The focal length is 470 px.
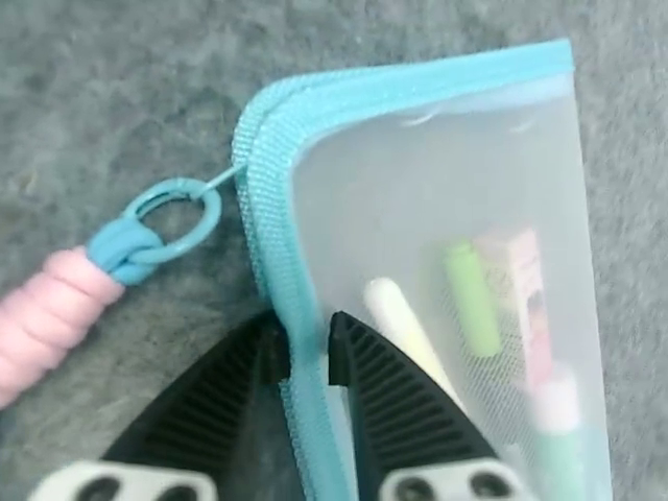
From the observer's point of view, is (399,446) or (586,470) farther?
(586,470)

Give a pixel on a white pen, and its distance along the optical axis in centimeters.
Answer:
(402, 325), 13.9 centimeters

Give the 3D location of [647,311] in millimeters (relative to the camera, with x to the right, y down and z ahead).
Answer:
(170, 34, 265)

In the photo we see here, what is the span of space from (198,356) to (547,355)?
15.2 centimetres

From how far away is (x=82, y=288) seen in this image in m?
0.093

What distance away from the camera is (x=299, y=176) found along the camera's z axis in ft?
0.400

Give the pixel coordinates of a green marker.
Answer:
[472, 297]

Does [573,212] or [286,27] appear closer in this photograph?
[286,27]

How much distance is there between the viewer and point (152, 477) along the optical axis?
7.3 centimetres

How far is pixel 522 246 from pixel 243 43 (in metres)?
0.128

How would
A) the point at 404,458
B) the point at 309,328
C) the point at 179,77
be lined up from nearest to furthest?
the point at 404,458 → the point at 179,77 → the point at 309,328

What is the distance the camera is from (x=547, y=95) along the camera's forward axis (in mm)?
183

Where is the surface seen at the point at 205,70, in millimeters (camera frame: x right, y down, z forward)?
(-31, -40, 106)

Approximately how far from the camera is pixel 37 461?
9.4 centimetres

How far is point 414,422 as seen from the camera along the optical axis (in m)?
0.090

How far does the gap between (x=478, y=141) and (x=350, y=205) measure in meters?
0.059

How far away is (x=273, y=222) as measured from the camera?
114 mm

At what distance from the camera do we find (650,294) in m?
0.265

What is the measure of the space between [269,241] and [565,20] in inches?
6.23
